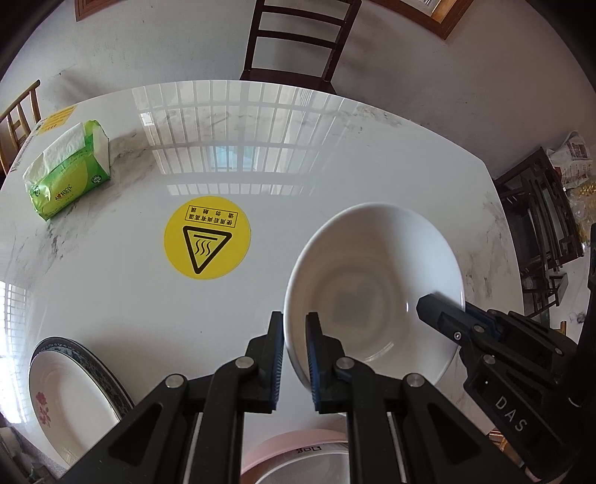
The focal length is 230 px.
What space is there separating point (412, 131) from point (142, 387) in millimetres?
631

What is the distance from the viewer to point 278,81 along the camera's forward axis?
2.125 feet

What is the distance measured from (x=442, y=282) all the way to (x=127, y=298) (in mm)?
289

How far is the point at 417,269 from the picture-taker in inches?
5.58

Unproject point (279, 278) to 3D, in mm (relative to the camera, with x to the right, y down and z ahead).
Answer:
(-15, 22, 242)

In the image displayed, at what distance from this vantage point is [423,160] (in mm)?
372

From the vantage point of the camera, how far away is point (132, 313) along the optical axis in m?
0.194

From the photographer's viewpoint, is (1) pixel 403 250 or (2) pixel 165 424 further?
(1) pixel 403 250

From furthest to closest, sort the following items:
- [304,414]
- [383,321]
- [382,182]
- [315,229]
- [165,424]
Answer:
[382,182]
[315,229]
[304,414]
[383,321]
[165,424]

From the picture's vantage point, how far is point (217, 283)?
226 millimetres

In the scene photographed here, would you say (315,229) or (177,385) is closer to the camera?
(177,385)

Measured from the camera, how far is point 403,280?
0.503ft

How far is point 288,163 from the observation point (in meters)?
0.290

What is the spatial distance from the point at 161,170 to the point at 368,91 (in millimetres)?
1062

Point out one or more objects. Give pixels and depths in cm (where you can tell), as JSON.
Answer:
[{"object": "round yellow warning sticker", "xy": [207, 237], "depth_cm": 23.7}, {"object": "flowered plate", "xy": [67, 391]}, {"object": "green tissue pack", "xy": [69, 169]}, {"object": "white bowl", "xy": [372, 294], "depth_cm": 16.2}, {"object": "pink-rimmed dish", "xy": [298, 458]}, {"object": "marble table", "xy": [260, 156], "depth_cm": 28.5}]

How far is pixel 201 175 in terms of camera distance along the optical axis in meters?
0.258

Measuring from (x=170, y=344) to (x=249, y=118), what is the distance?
328 mm

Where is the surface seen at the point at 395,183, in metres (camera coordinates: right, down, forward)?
(0.163, -0.118, 0.327)
